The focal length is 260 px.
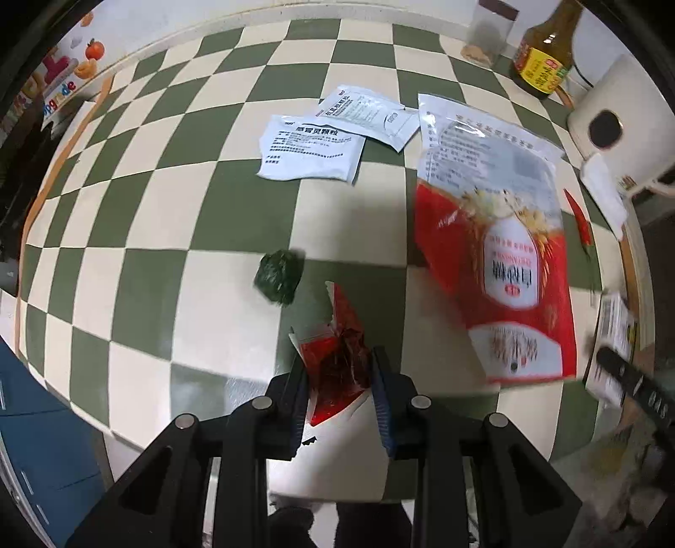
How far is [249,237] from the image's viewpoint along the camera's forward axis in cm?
17.8

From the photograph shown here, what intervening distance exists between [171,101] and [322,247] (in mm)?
309

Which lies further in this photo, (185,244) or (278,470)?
(185,244)

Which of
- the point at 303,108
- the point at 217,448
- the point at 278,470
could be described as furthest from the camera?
the point at 303,108

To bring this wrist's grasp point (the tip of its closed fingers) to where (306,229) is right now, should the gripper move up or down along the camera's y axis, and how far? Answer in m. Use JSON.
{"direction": "up", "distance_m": 0.076}

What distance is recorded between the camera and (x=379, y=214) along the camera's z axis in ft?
0.60

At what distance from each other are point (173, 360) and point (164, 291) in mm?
54

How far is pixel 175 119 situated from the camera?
0.21 metres

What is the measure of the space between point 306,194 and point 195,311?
0.394 feet

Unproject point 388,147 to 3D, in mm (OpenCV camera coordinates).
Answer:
(43, -120, 195)

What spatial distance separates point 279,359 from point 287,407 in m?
0.08

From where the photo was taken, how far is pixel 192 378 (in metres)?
0.16

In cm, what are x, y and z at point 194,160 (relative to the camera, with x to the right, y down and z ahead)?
(-13.6, -12.1, 19.6)

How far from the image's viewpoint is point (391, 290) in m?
0.17

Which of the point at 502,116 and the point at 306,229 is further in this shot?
the point at 502,116

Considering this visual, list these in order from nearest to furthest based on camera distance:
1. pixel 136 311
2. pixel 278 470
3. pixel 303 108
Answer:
pixel 278 470, pixel 136 311, pixel 303 108

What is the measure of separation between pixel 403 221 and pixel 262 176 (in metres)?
0.12

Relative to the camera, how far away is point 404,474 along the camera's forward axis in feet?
0.47

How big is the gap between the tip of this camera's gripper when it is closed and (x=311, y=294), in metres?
0.05

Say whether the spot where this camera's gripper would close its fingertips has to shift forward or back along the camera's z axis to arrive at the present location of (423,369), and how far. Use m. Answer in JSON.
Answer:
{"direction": "forward", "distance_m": 0.029}

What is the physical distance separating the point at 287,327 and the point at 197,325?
0.07m

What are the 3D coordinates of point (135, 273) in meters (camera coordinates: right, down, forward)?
(-0.176, -0.012, 0.173)

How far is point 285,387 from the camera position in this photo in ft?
0.29

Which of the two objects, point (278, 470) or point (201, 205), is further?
point (201, 205)

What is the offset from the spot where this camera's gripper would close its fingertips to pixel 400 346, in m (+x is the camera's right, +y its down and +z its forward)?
(0.041, 0.004, 0.032)

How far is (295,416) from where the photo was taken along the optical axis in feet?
0.26

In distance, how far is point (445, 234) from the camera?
16.7cm
